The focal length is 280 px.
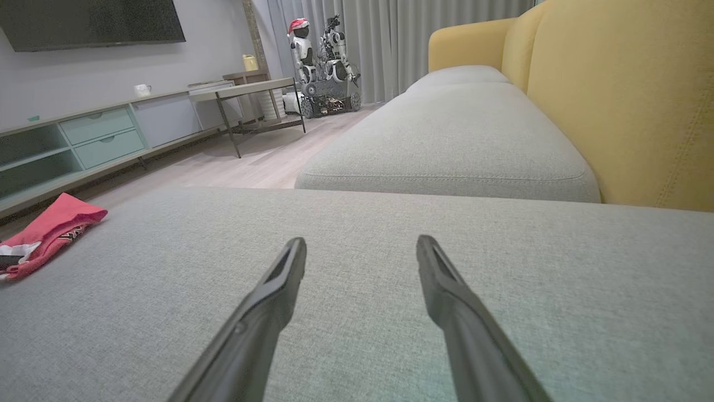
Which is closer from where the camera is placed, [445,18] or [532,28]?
[532,28]

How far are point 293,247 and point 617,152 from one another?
0.537m

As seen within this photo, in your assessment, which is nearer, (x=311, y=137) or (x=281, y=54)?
(x=311, y=137)

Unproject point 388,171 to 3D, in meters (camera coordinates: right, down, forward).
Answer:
(0.057, -0.095, 0.502)

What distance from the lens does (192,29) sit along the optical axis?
2462mm

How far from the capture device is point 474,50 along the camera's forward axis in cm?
225.2

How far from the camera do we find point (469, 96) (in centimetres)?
89.6

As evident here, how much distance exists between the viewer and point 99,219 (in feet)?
1.267

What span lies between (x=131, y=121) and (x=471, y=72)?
2.299 metres

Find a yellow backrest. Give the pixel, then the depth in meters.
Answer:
(614,101), 0.426 meters

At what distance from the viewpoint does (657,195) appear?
0.343 metres

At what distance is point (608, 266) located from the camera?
0.583 ft

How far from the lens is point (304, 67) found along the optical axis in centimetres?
328.8

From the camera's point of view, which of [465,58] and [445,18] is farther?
[445,18]

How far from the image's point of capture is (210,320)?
0.598 ft

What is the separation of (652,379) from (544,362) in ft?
0.147

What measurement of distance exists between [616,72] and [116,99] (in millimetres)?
2780

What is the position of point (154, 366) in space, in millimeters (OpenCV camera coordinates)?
(-120, 84, 158)

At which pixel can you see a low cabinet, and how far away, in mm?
[95,134], 1643 mm
